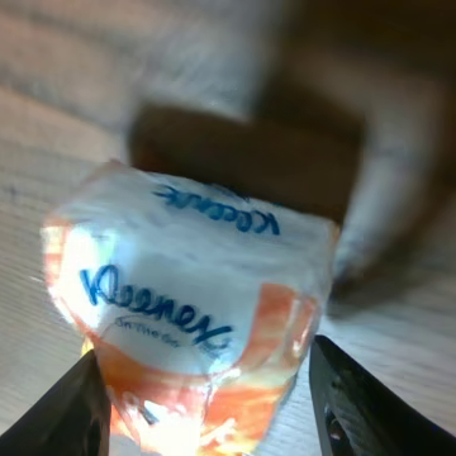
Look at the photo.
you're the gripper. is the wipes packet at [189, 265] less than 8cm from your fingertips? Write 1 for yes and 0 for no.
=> 1
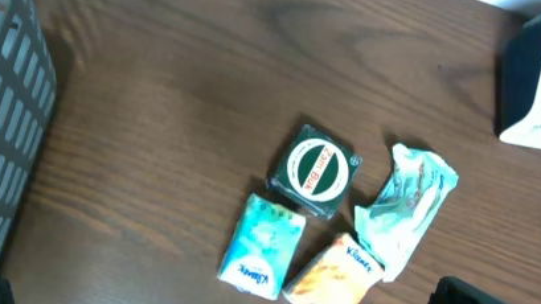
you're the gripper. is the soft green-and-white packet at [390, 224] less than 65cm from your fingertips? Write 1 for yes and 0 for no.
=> 1
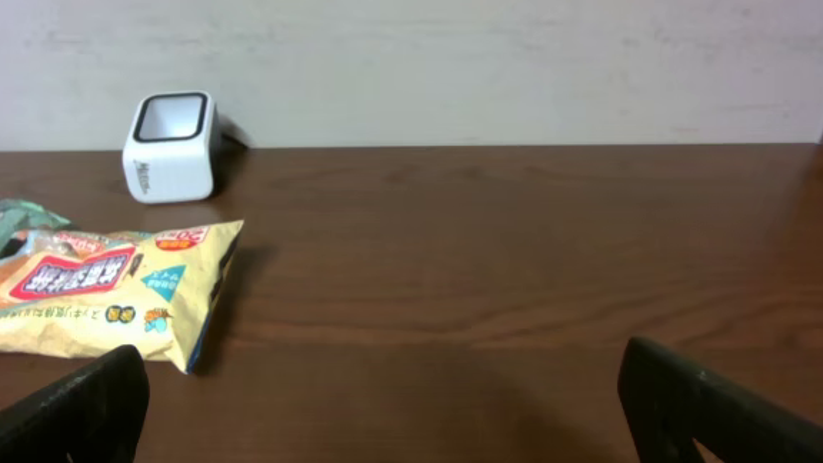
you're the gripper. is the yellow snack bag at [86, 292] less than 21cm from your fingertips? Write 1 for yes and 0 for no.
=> 0
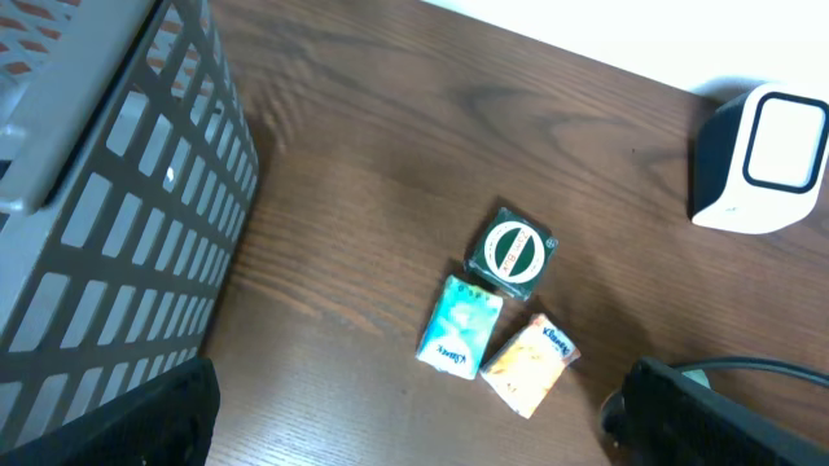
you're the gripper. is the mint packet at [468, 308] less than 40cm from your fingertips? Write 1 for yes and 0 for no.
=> 1
